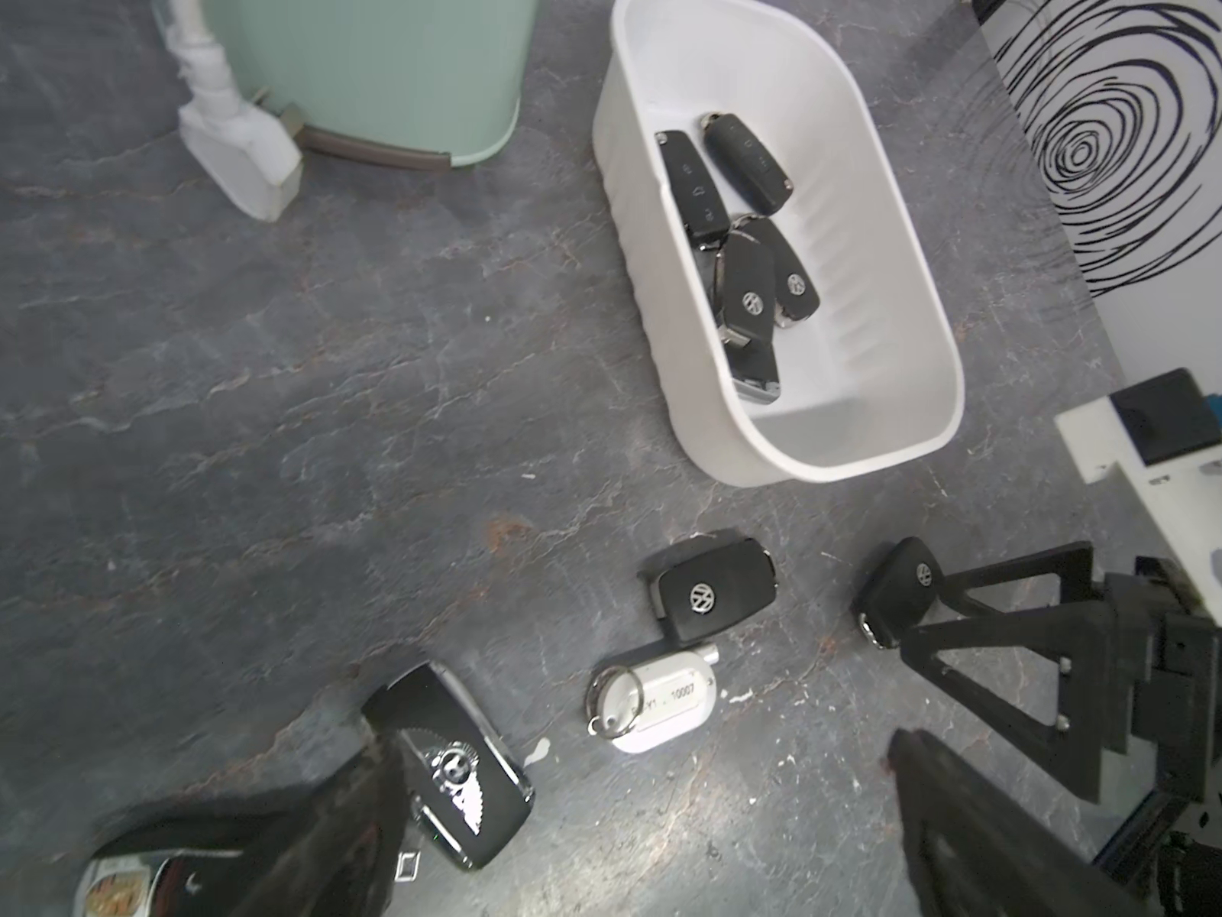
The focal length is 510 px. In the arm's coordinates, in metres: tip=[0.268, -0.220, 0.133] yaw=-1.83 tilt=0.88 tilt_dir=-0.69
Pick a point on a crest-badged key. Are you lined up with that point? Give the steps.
Crest-badged key: pixel (131, 886)
Spot straight below the gripper: (504, 693)
Error right in the image ≈ -0.099 m
Error up in the image ≈ -0.041 m
Image right, in the arm's axes = (cos(yaw), sin(yaw)) = (cos(-1.83), sin(-1.83)) = (-0.256, -0.967)
Image up, in the arm's axes = (-sin(yaw), cos(yaw)) = (0.967, -0.256)
Move = error right * image right + error up * image up = -0.099 * (-0.256, -0.967) + (-0.041) * (0.967, -0.256) = (-0.014, 0.106) m
Goal = tip + move = (0.268, -0.220) + (-0.014, 0.106) = (0.254, -0.114) m
Distance to move = sqrt((-0.014)^2 + 0.106^2) = 0.107 m
Lined up (within 0.02 m)? 0.107 >= 0.02, so no
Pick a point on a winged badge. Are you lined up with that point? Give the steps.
Winged badge: pixel (457, 774)
Spot straight below the gripper: (504, 693)
Error right in the image ≈ -0.017 m
Error up in the image ≈ -0.021 m
Image right, in the arm's axes = (cos(yaw), sin(yaw)) = (cos(-1.83), sin(-1.83)) = (-0.256, -0.967)
Image up, in the arm's axes = (-sin(yaw), cos(yaw)) = (0.967, -0.256)
Move = error right * image right + error up * image up = -0.017 * (-0.256, -0.967) + (-0.021) * (0.967, -0.256) = (-0.016, 0.022) m
Goal = tip + move = (0.268, -0.220) + (-0.016, 0.022) = (0.252, -0.198) m
Distance to move = sqrt((-0.016)^2 + 0.022^2) = 0.027 m
Lined up (within 0.02 m)? 0.027 >= 0.02, so no
